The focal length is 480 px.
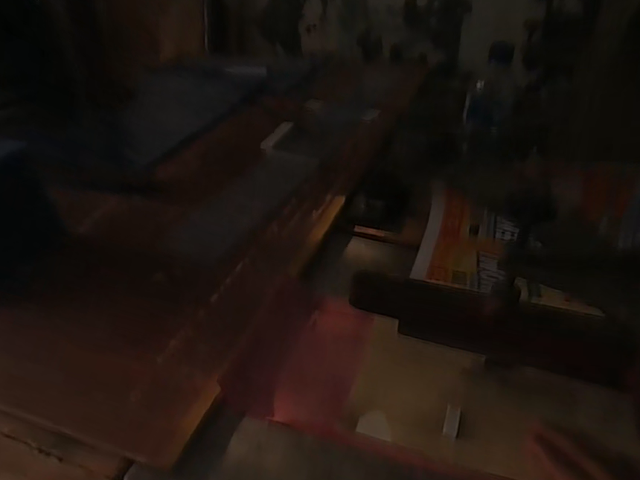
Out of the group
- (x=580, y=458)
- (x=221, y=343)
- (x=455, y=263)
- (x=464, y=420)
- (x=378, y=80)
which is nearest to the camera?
(x=580, y=458)

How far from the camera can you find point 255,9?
6.152ft

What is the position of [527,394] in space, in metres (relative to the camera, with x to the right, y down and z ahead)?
(0.192, 0.143, 0.449)

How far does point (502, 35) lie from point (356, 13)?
50.8 cm

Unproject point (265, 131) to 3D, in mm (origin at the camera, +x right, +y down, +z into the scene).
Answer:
(-107, -212, 942)

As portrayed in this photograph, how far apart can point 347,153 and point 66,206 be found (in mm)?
456

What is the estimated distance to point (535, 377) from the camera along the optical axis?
46.1cm

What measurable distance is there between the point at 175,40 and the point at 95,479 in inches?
74.72

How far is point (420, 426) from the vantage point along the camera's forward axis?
433 millimetres

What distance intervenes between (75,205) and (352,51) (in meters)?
1.360

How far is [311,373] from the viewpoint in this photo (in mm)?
475

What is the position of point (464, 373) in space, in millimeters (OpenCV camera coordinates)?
(143, 132, 477)

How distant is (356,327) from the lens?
52.9 centimetres

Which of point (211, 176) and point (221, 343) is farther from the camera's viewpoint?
point (211, 176)

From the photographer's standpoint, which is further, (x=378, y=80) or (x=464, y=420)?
(x=378, y=80)

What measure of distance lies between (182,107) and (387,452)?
0.895 meters

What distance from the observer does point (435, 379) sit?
1.557 feet

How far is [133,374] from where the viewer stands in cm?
46.7

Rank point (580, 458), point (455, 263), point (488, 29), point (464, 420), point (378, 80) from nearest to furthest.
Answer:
1. point (580, 458)
2. point (464, 420)
3. point (455, 263)
4. point (488, 29)
5. point (378, 80)

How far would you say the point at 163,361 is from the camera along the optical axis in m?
0.482

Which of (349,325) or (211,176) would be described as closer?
(349,325)

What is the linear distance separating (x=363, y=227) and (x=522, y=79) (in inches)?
47.50

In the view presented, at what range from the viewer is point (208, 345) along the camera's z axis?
0.493 meters
